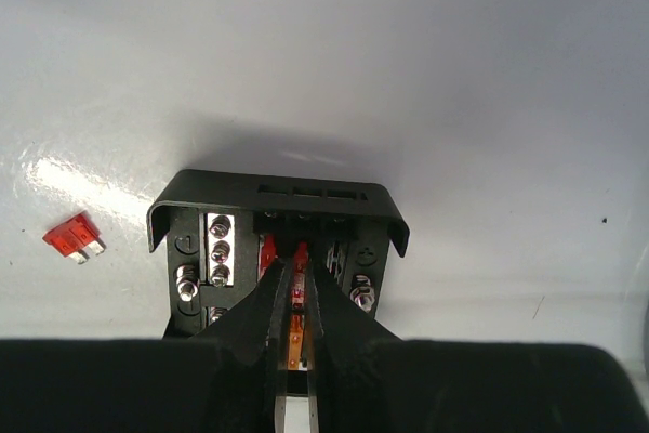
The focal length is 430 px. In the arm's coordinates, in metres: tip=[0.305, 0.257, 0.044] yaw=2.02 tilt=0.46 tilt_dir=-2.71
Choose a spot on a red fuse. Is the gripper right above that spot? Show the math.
Red fuse: at (76, 235)
Going straight down, the gripper lands at: (292, 228)
Gap right in the picture ≈ -0.090 m
Gap up in the picture ≈ -0.001 m
Picture right, in the arm's axes = (cos(yaw), sin(yaw)) = (cos(2.02), sin(2.02)) = (-0.434, 0.901)
Picture up, in the arm's axes = (-sin(yaw), cos(yaw)) = (-0.901, -0.434)
Move = gap right × picture right + gap up × picture up = -0.090 × (-0.434, 0.901) + (-0.001) × (-0.901, -0.434) = (0.040, -0.081) m
Goal = tip + move = (0.305, 0.257) + (0.040, -0.081) = (0.345, 0.176) m
Distance to move = √(0.040² + (-0.081)²) = 0.090 m
Lined up (within 0.02 m)? 0.090 ≥ 0.02, so no
